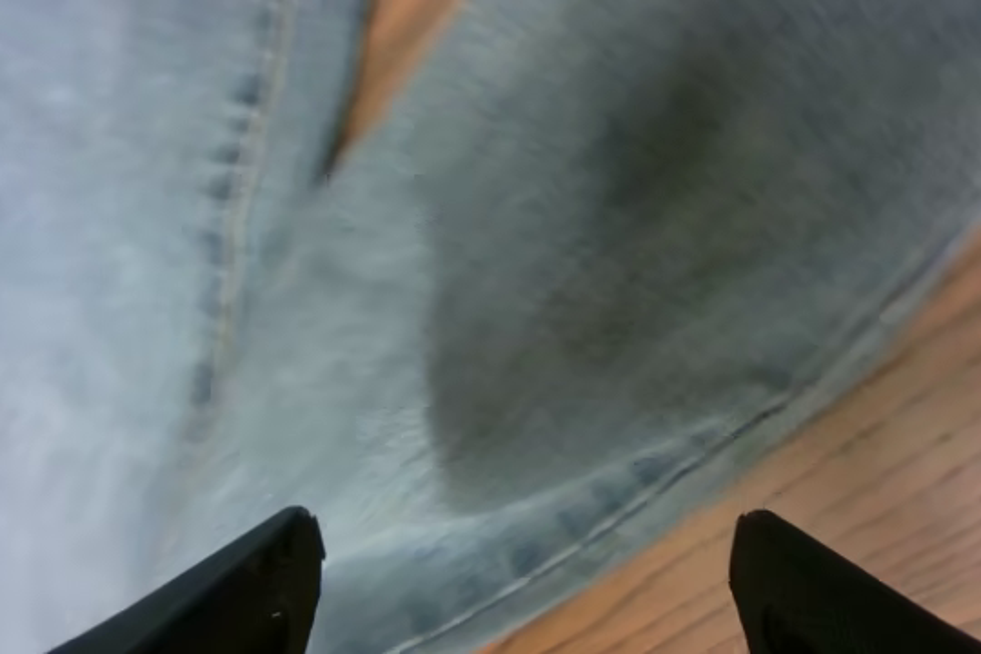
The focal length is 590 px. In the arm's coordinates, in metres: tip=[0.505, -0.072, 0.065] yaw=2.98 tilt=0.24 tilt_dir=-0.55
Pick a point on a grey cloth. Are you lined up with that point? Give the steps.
Grey cloth: pixel (476, 346)
Where the gripper would land: (584, 371)
Offset right in the image ≈ -0.031 m
Offset up in the image ≈ 0.004 m
Image right, in the arm's axes = (cos(yaw), sin(yaw)) = (cos(2.98), sin(2.98)) = (-0.987, 0.161)
Image up, in the arm's axes = (-sin(yaw), cos(yaw)) = (-0.161, -0.987)
Move = offset right × image right + offset up × image up = -0.031 × (-0.987, 0.161) + 0.004 × (-0.161, -0.987) = (0.030, -0.009) m
Target = tip + move = (0.505, -0.072) + (0.030, -0.009) = (0.535, -0.081) m
Distance to move = √(0.030² + (-0.009)²) = 0.031 m
Lined up (within 0.02 m)? 0.031 ≥ 0.02, so no
